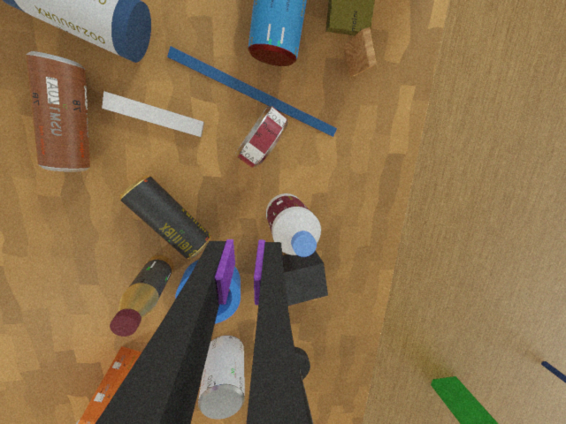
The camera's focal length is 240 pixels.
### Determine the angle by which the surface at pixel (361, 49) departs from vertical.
1 deg

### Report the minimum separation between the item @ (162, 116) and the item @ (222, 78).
61 mm

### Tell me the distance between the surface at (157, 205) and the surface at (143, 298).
125 mm

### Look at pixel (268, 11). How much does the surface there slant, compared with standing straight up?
64 deg

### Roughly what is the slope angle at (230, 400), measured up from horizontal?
0 deg

